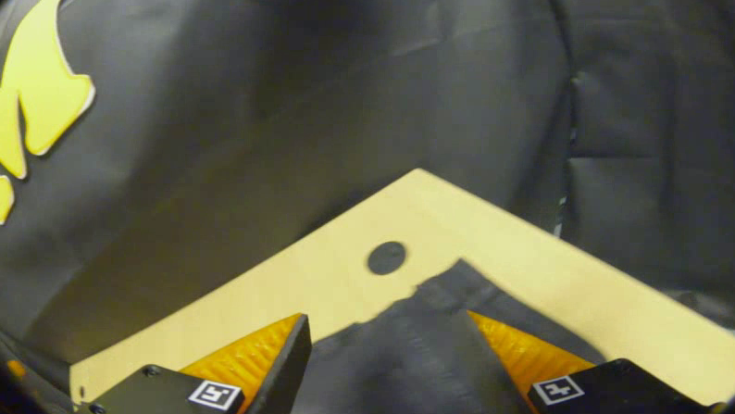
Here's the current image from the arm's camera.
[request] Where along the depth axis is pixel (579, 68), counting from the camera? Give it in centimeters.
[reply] It's about 44.0 centimeters away.
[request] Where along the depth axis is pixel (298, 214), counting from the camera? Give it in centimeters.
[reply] It's about 44.1 centimeters away.
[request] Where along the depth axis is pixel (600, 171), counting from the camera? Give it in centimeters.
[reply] It's about 55.5 centimeters away.
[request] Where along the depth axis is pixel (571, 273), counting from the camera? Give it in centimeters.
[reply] It's about 23.1 centimeters away.
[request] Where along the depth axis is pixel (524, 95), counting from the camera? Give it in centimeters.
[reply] It's about 49.6 centimeters away.
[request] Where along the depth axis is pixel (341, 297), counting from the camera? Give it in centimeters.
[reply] It's about 32.1 centimeters away.
